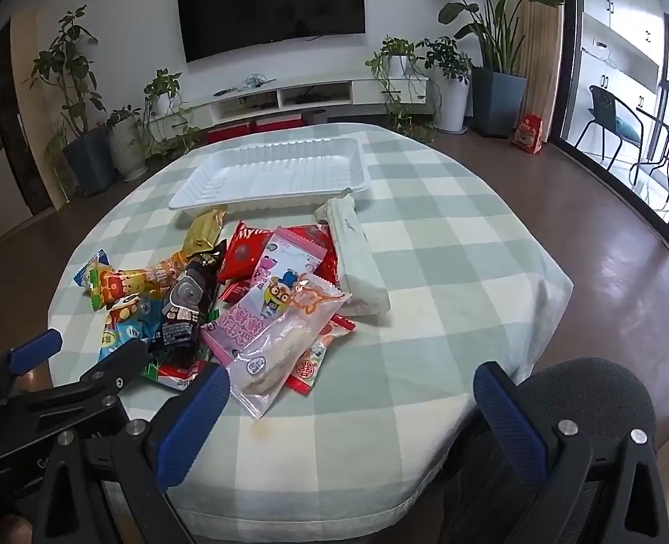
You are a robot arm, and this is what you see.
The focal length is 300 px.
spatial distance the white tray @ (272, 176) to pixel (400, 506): 44.5 centimeters.
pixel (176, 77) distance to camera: 165.2 centimeters.
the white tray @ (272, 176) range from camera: 44.4 centimeters.
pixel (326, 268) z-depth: 24.6 centimeters.
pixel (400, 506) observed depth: 14.1 centimeters.
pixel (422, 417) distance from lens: 17.4 centimeters.
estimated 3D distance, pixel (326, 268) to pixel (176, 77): 235.3 centimeters.
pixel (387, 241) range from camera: 30.3 centimeters.
